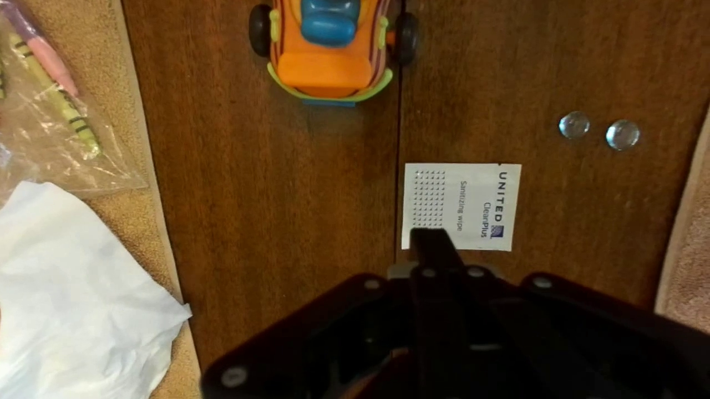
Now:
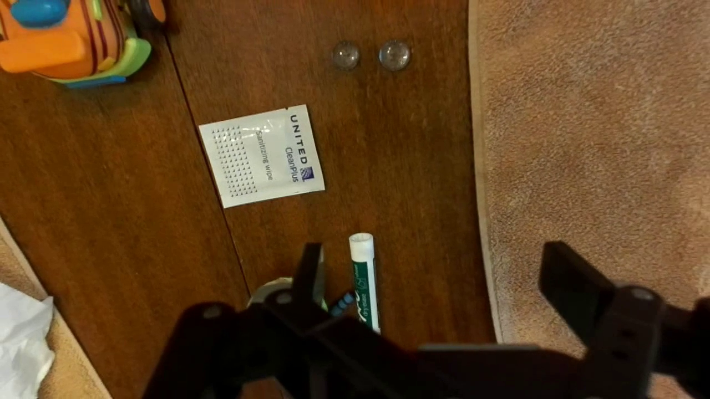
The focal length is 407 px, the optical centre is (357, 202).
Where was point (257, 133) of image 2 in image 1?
[462, 182]
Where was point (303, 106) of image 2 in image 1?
[517, 166]
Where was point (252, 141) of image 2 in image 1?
[454, 189]
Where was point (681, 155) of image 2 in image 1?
out of view
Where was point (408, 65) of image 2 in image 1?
[632, 147]
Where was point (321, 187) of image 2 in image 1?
[508, 248]
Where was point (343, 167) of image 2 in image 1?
[532, 232]
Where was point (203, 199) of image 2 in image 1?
[380, 235]
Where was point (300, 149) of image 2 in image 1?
[498, 207]
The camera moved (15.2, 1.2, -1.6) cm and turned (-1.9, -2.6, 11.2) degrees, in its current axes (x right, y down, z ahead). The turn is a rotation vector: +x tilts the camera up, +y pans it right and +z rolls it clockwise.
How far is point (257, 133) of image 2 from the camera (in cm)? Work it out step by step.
Match in image 1: (462, 182)
Lens distortion: small
Without the rotation = (462, 182) rotated by (1.9, 2.6, -11.2) degrees = (475, 146)
Parallax in x = 475 - 257 = 218 px
Pixels from centre = 475 - 357 = 118 px
Depth = (focal length * move right - pixels from centre * move ahead) / parallax = (407 * 15.2 - 118 * (-1.6)) / 218 = (6186.4 - (-188.8)) / 218 = 6375.2 / 218 = 29.2 cm
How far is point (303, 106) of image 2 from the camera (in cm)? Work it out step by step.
Match in image 1: (517, 166)
Lens distortion: small
Without the rotation = (517, 166) rotated by (1.9, 2.6, -11.2) degrees = (528, 119)
Parallax in x = 528 - 303 = 225 px
Pixels from centre = 528 - 357 = 171 px
Depth = (focal length * move right - pixels from centre * move ahead) / parallax = (407 * 15.2 - 171 * (-1.6)) / 225 = (6186.4 - (-273.6)) / 225 = 6460 / 225 = 28.7 cm
